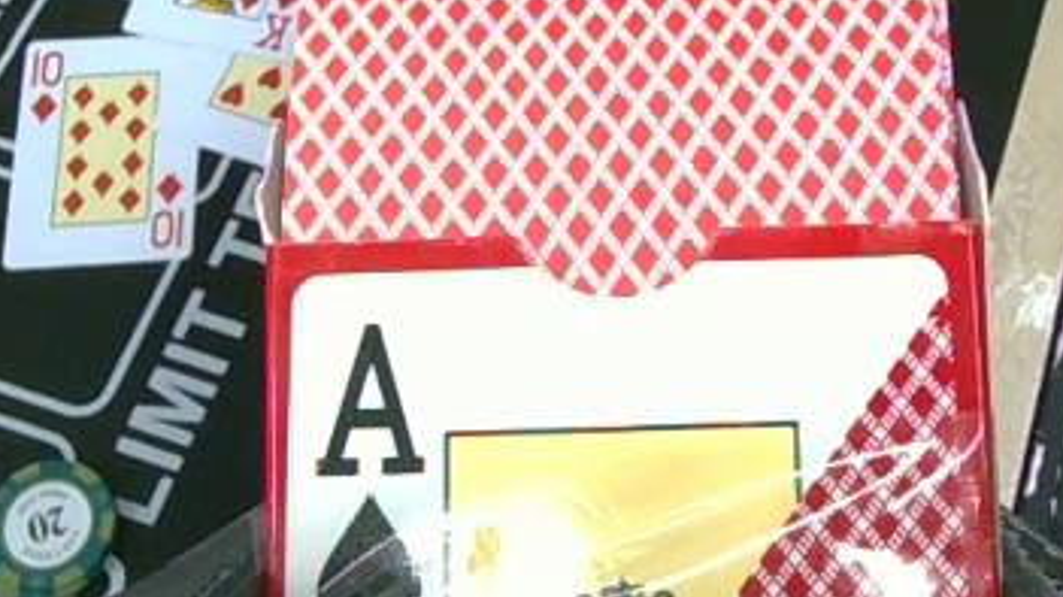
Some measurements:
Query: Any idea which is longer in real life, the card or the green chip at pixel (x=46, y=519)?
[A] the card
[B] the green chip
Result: A
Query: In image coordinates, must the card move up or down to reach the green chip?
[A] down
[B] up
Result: A
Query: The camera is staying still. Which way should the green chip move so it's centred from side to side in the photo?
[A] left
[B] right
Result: B
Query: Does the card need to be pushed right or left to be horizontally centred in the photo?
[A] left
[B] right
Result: B
